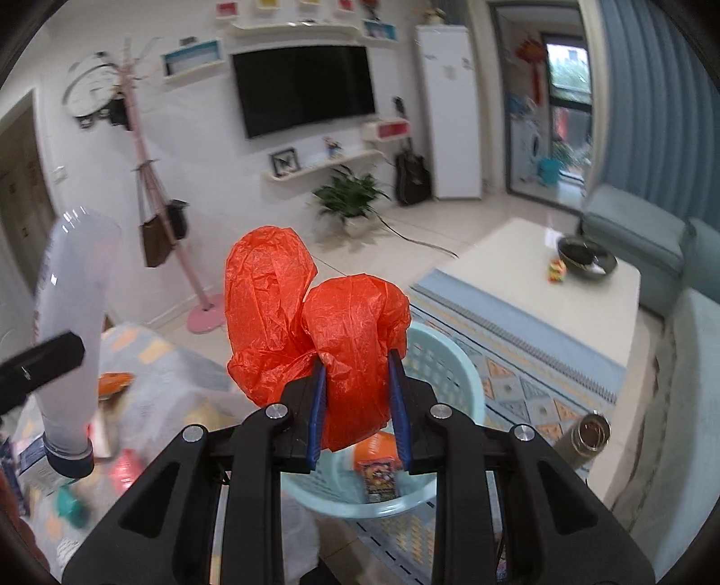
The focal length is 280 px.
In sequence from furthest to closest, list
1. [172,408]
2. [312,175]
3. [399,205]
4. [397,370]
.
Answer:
[399,205], [312,175], [172,408], [397,370]

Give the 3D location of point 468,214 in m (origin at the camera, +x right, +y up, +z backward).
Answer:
(0.924, 0.665, -2.161)

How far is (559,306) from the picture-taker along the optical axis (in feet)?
2.163

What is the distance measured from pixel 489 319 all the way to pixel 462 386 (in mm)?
450

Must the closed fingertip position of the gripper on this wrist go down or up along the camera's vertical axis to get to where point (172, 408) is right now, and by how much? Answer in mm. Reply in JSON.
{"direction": "down", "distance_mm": 72}

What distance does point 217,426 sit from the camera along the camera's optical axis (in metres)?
0.206

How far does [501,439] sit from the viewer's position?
0.209ft

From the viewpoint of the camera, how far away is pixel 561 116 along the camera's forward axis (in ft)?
7.907

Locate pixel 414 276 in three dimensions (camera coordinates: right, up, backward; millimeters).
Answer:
(313, 96, -1574)

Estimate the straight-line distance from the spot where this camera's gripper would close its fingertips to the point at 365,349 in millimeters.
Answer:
29

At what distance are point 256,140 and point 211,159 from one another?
1.027ft

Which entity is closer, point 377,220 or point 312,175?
point 312,175

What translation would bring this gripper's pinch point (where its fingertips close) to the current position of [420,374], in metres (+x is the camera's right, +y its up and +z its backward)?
(0.088, -0.083, -0.258)

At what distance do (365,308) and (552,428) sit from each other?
0.553 metres

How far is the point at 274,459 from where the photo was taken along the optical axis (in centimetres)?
6.2

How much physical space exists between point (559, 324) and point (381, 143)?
2001 millimetres

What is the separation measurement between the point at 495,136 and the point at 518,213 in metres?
0.802

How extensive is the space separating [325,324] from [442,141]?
2.481m

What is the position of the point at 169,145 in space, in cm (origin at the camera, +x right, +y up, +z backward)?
(-110.7, 86.1, -116.3)

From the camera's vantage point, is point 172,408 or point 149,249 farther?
point 149,249

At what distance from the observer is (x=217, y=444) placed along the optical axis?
2.43 inches

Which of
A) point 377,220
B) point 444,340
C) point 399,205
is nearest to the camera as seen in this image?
point 444,340

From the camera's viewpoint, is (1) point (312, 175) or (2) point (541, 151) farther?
(2) point (541, 151)

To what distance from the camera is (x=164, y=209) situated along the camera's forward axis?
112.8 cm

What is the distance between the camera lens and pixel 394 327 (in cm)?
11.5

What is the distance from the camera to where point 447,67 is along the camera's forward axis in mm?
1635

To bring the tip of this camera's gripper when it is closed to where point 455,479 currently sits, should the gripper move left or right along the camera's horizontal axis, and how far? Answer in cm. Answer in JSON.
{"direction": "right", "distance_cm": 2.1}
